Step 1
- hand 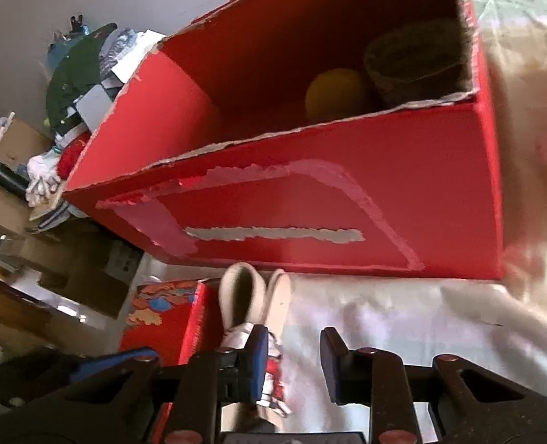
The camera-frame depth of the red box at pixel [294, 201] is 163 millimeters.
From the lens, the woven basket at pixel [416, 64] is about 259 millimeters away.
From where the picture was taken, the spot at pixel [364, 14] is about 250 millimeters away.
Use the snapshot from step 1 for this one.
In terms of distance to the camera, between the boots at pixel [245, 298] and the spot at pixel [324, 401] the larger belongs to the boots at pixel [245, 298].
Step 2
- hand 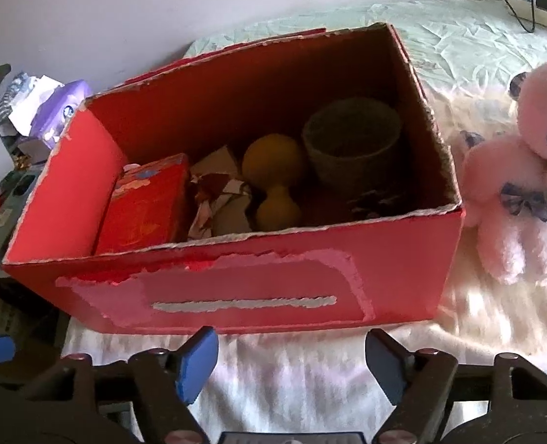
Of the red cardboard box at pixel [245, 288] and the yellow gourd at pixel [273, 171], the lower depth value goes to the red cardboard box.
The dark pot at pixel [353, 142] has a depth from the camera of 334 millimeters.
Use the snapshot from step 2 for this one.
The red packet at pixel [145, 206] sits 321 millimeters from the camera.
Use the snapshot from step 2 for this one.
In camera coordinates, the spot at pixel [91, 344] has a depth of 306 millimeters.
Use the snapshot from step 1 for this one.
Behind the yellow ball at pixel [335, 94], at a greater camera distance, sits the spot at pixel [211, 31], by 49 millimeters.
